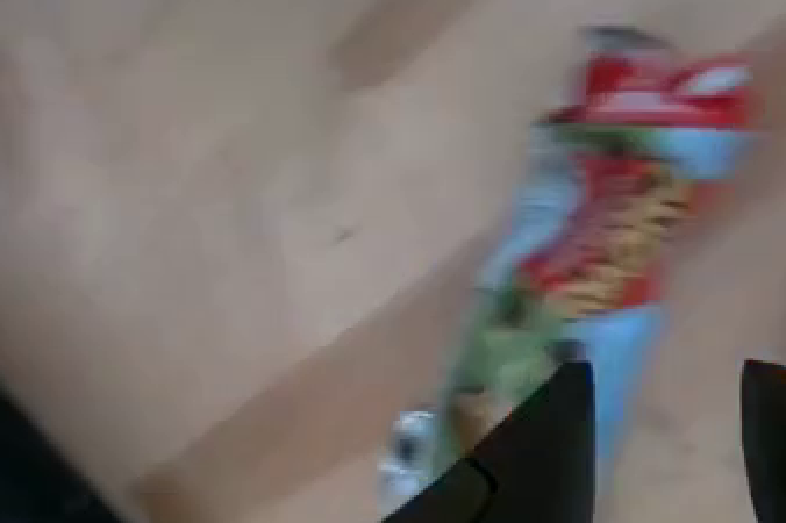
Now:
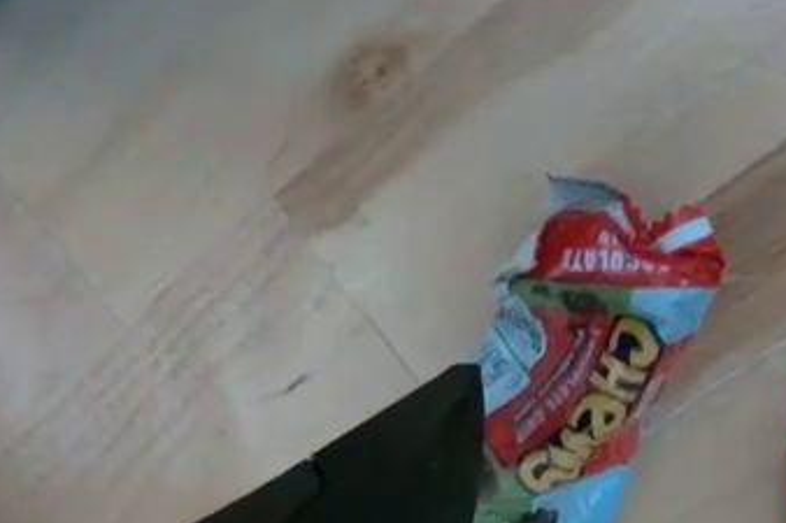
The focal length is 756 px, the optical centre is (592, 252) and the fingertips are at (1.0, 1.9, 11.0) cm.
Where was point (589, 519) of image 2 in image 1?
[621, 352]
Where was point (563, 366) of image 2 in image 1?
[600, 206]
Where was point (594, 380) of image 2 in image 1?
[628, 217]
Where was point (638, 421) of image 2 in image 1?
[666, 249]
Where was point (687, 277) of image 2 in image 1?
[717, 121]
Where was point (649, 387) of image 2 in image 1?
[680, 223]
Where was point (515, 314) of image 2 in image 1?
[554, 161]
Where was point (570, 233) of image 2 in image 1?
[607, 79]
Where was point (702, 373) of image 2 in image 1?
[731, 210]
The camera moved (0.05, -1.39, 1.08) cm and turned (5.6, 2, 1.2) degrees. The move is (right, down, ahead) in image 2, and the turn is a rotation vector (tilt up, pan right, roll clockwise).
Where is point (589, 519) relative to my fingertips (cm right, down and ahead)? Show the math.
Same point in image 1: (621, 352)
Lens distortion: small
With the camera's turn undone = (621, 352) rotated by (-5.6, -2, -1.2) degrees = (598, 428)
Parallax in y = 428 − 519 = -91 px
Pixels from centre = 428 − 252 = 176 px
Depth = (focal length × move down − pixels from centre × move ahead) / parallax = (756 × (-1.39) − 176 × 1.08) / (-91) = (-1050.84 − 190.08) / (-91) = -1240.92 / (-91) = 13.6 cm
Right of the camera = (x − centre x) × depth / focal length = (589 − 592) × 13.6 / 756 = -0.1 cm
Down from the camera = (y − centre y) × depth / focal length = (519 − 252) × 13.6 / 756 = 4.8 cm
From the fingertips = (right, down, depth) − fingertips = (-0.1, 4.8, 13.6) − (1.0, 1.9, 11.0) = (-1.1, 2.9, 2.6) cm
Between the fingers? no
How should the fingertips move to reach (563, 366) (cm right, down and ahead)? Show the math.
Same point in image 1: (600, 206)
Lens distortion: small
With the camera's turn undone = (600, 206) rotated by (-5.6, -2, -1.2) degrees = (573, 280)
Parallax in y = 280 − 366 = -86 px
Pixels from centre = 280 − 252 = 28 px
Depth = (focal length × move down − pixels from centre × move ahead) / parallax = (756 × (-1.39) − 28 × 1.08) / (-86) = (-1050.84 − 30.24) / (-86) = -1081.08 / (-86) = 12.6 cm
Right of the camera = (x − centre x) × depth / focal length = (563 − 592) × 12.6 / 756 = -0.5 cm
Down from the camera = (y − centre y) × depth / focal length = (366 − 252) × 12.6 / 756 = 1.9 cm
From the fingertips = (right, down, depth) − fingertips = (-0.5, 1.9, 12.6) − (1.0, 1.9, 11.0) = (-1.5, 0.0, 1.6) cm
Between the fingers? no
